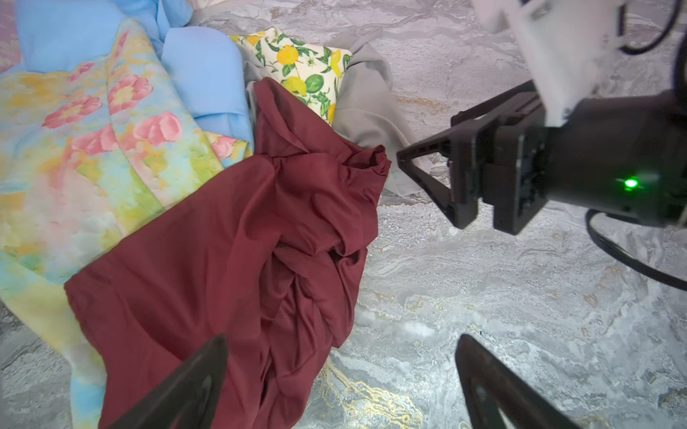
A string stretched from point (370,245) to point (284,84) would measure 7.6 in.
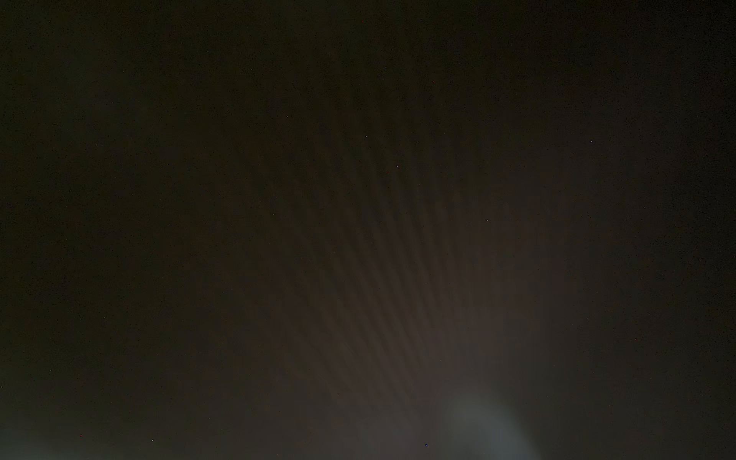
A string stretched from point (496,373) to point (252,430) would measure 1.7 in.
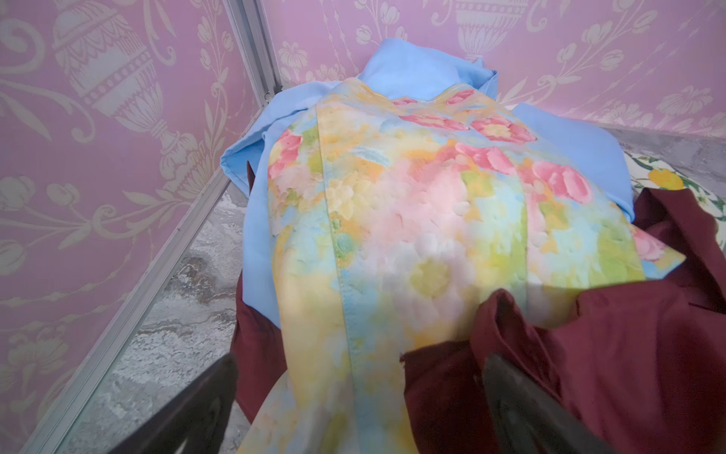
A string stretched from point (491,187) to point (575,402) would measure 3.8 in.
